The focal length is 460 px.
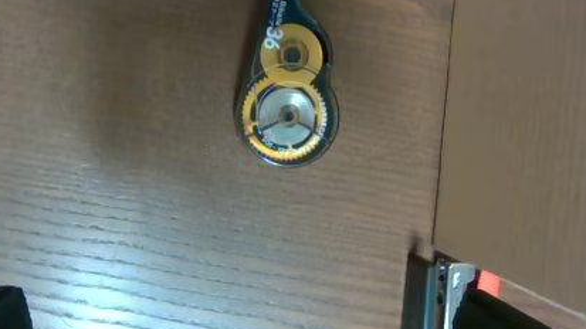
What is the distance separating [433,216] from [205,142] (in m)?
0.12

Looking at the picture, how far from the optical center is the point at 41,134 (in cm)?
19.0

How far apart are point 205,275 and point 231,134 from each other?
0.07 meters

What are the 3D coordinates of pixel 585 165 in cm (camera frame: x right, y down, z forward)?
(9.7, 0.0, 16.6)

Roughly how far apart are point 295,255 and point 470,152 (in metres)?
0.09

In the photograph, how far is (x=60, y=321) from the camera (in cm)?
19.8

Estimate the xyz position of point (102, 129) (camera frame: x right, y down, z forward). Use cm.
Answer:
(-8.5, -1.5, 19.7)

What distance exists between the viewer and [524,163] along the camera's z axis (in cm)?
18.8

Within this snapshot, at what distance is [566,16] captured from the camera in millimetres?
178

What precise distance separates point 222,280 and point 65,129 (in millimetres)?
99

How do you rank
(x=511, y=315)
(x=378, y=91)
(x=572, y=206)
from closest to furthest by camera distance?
1. (x=511, y=315)
2. (x=572, y=206)
3. (x=378, y=91)

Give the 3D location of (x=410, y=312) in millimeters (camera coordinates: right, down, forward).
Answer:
(57, 72, 236)

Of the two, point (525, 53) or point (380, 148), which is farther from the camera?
point (380, 148)

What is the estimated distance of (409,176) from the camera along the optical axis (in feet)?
0.78

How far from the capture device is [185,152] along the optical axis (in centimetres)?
20.7

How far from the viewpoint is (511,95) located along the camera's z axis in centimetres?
19.7

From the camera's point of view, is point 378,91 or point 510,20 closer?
point 510,20

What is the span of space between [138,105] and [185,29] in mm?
41

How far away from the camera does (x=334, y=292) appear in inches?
9.13

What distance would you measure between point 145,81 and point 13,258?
9.8 centimetres

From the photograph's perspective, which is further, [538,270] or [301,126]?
[301,126]

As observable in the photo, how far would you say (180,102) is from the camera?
20.5cm

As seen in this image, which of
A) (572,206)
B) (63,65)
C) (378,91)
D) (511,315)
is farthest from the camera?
(378,91)
